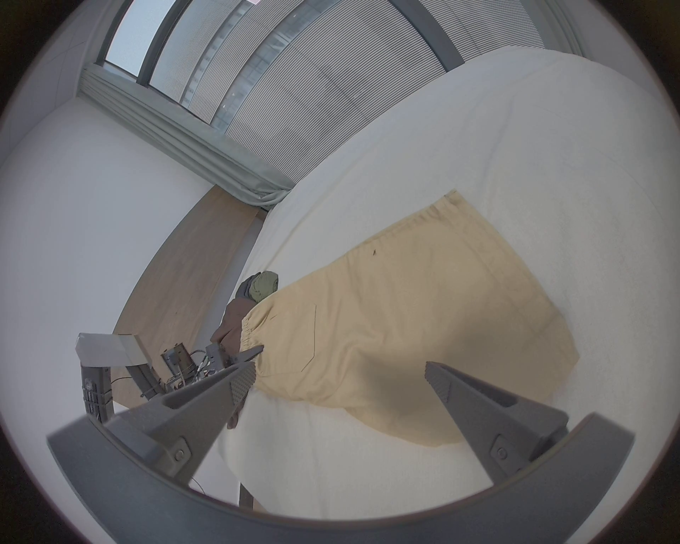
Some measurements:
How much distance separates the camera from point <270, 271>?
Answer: 633mm
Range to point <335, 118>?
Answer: 944mm
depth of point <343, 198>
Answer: 493mm
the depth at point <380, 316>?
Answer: 223mm
